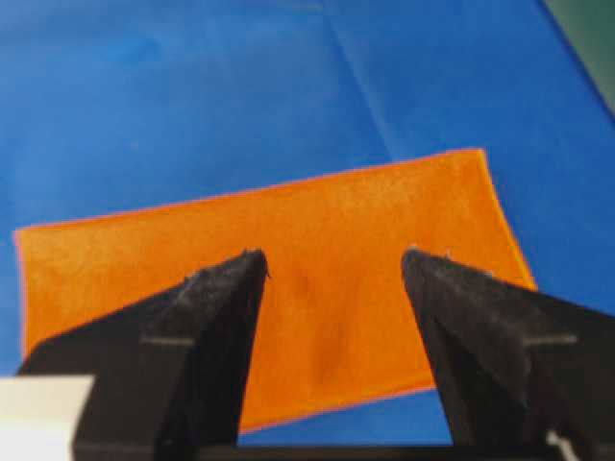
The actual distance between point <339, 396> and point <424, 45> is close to 279 millimetres.
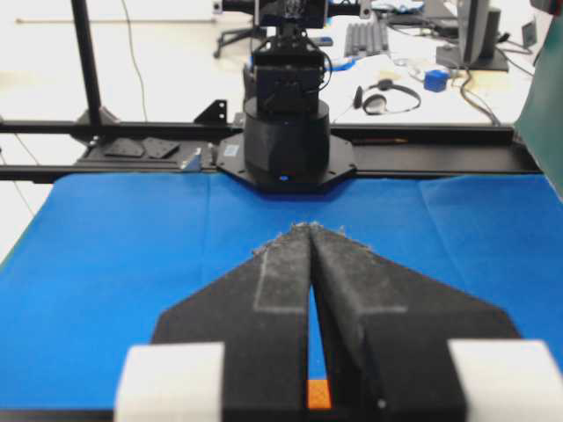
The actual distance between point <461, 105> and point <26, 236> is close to 793 millimetres.
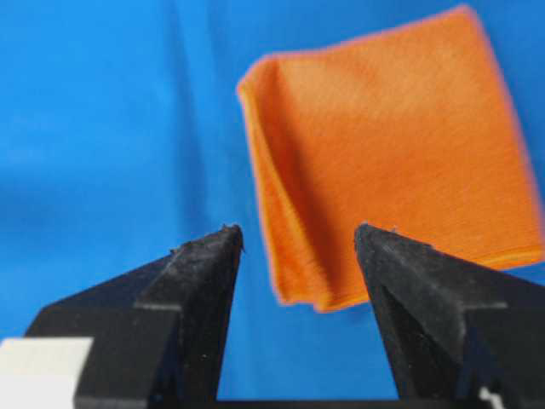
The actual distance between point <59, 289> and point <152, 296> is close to 267 millimetres.
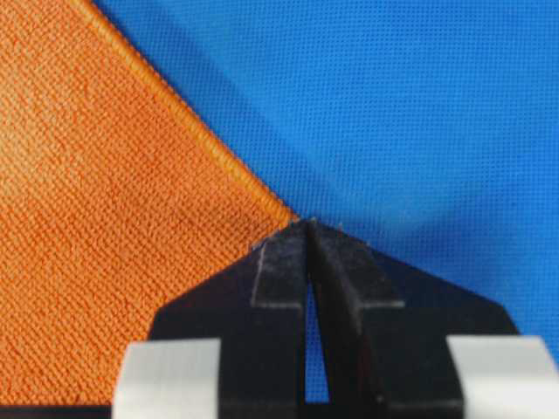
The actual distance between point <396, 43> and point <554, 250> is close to 66 millimetres.
